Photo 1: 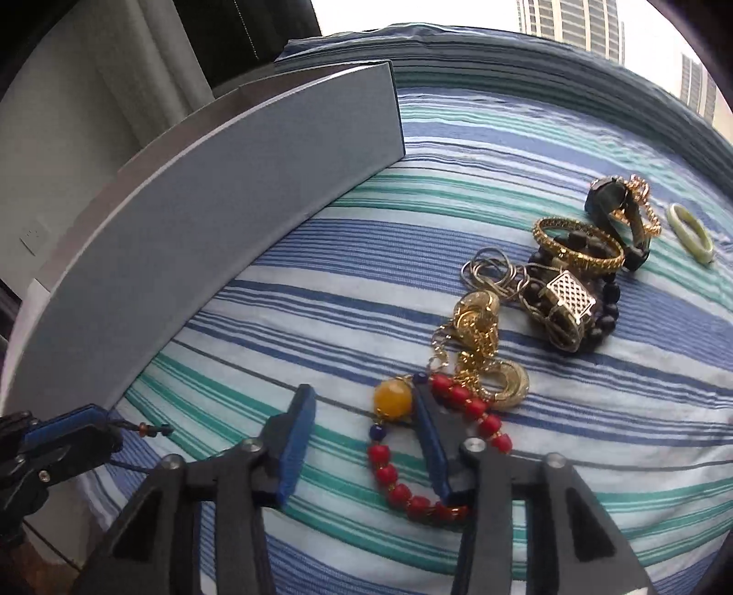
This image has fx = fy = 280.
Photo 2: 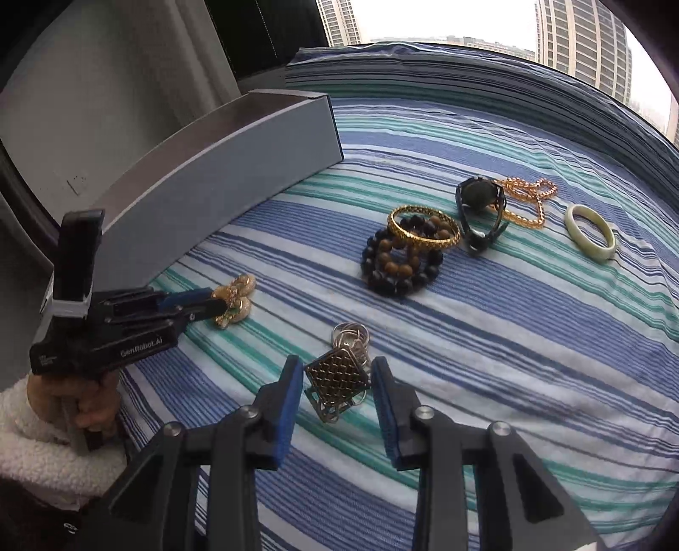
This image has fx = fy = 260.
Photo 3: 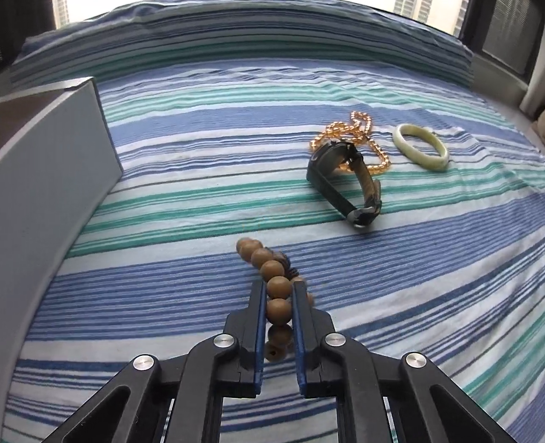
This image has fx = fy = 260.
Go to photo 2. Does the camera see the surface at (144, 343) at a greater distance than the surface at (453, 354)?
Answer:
No
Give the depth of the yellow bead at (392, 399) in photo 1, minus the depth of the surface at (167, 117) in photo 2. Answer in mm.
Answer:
-632 millimetres
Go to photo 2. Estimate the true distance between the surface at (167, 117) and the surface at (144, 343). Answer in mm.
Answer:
Approximately 1154 millimetres
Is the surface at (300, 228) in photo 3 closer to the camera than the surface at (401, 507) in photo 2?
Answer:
No
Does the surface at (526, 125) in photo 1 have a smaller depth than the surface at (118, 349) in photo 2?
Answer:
No
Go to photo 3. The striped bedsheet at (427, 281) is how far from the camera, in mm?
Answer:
Approximately 169 millimetres
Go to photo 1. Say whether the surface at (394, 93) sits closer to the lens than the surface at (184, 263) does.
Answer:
No
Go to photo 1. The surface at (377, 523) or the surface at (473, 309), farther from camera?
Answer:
The surface at (473, 309)
